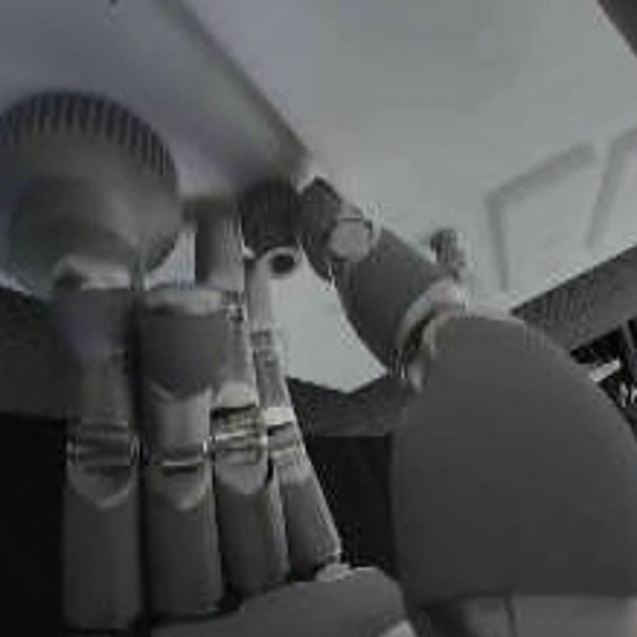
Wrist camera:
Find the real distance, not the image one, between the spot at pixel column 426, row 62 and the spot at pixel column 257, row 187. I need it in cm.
~6cm
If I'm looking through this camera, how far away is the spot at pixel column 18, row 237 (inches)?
~3in
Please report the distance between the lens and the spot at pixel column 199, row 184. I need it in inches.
~5in
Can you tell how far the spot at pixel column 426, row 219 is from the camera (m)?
~0.16m
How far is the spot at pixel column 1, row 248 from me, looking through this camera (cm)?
~9cm
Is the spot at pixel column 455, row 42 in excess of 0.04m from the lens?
Yep
